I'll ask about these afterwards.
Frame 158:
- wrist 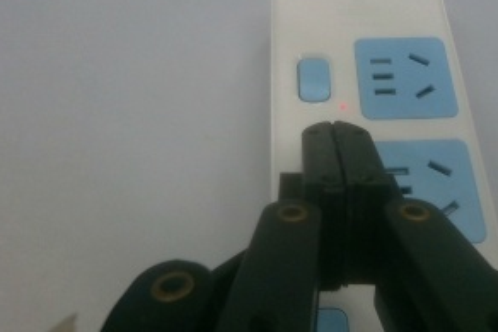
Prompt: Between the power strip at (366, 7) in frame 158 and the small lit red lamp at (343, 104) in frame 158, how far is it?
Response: 5 centimetres

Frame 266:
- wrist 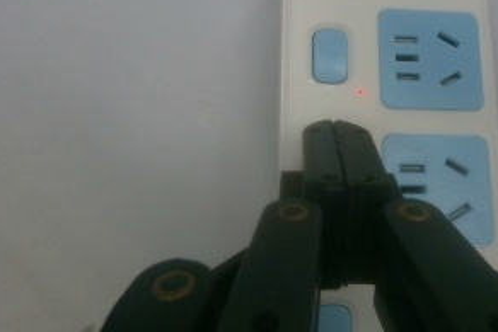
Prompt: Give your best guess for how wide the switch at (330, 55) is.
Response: 1 centimetre

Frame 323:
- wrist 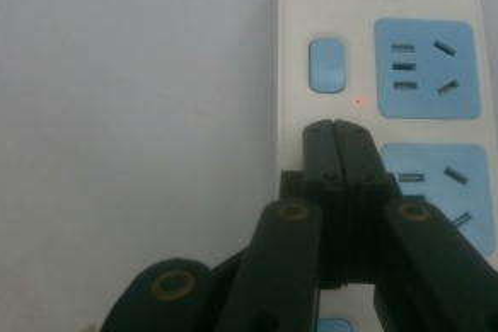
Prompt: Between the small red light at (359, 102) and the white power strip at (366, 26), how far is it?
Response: 3 centimetres

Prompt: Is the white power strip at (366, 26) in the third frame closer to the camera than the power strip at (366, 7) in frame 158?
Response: yes

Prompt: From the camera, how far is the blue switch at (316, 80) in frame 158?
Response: 14 centimetres

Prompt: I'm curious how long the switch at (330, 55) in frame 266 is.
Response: 2 centimetres

